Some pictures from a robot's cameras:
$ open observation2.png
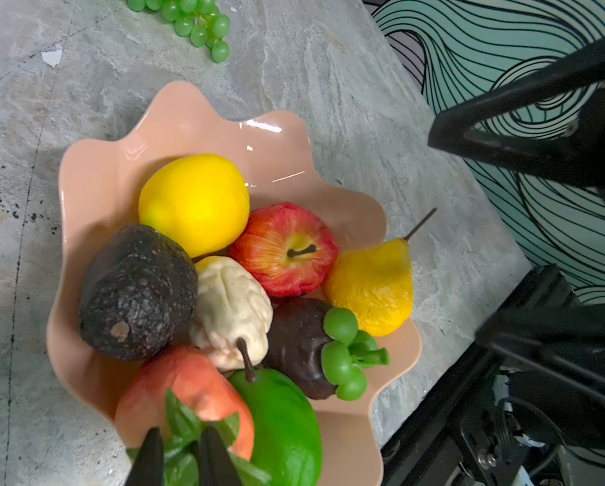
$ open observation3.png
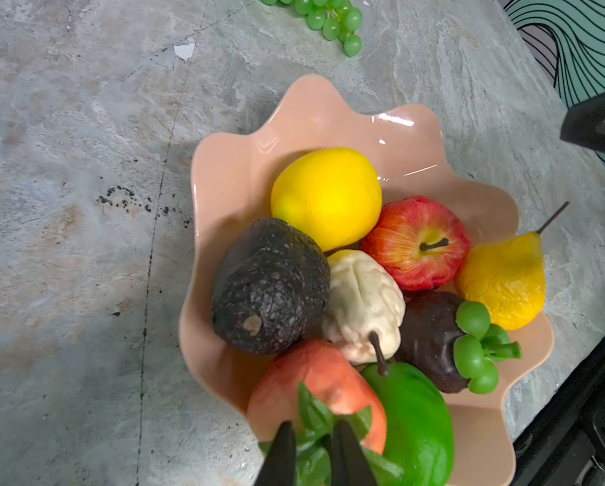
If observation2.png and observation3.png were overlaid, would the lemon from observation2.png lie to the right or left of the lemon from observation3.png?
left
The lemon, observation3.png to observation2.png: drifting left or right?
left
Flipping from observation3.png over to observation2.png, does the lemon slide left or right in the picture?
left
